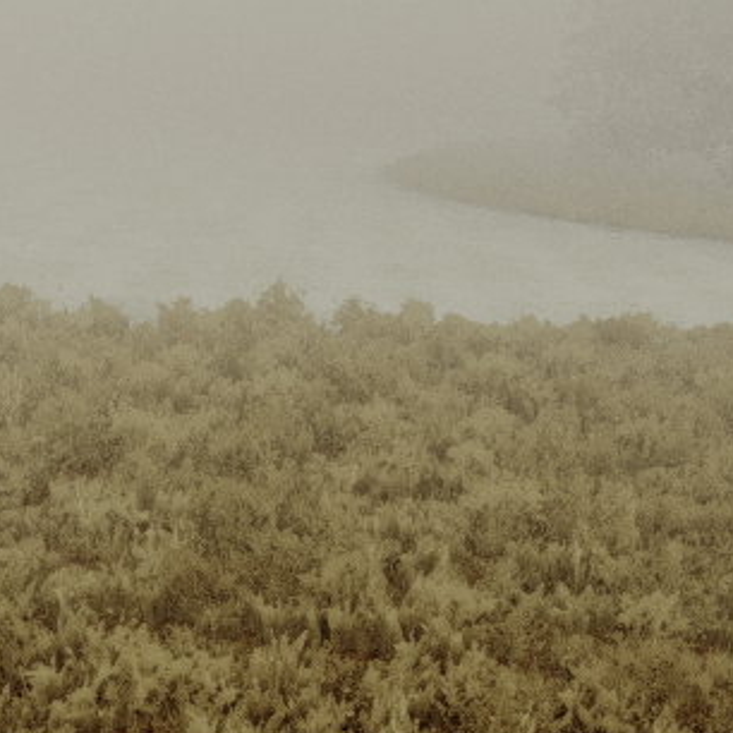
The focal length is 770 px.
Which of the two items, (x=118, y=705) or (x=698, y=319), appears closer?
(x=118, y=705)

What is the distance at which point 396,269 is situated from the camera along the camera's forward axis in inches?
692

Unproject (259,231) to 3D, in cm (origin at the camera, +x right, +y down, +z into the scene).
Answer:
(-287, -360, 2043)

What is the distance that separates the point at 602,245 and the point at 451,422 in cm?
1565

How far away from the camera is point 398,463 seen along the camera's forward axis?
22.3ft

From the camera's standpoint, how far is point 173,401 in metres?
8.34

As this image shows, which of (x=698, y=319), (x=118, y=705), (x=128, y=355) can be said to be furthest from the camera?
(x=698, y=319)

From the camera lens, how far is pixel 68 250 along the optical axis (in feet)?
55.1

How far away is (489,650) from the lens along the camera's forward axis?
204 inches

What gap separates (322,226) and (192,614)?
1745cm

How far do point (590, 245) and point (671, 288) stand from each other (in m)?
4.27

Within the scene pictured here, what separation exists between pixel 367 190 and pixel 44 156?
14.1 meters

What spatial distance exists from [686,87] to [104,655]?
32551 mm

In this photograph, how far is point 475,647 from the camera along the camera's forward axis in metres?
4.78

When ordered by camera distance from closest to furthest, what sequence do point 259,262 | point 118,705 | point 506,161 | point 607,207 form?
1. point 118,705
2. point 259,262
3. point 607,207
4. point 506,161

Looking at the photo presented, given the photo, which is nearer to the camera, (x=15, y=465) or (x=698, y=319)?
(x=15, y=465)

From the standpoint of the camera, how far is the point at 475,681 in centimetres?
447

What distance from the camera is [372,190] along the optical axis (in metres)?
28.6

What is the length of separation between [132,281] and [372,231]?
848cm

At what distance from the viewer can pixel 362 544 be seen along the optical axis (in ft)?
18.9

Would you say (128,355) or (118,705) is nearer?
(118,705)

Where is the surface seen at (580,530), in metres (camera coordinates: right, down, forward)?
(1.66, 1.28, 6.01)
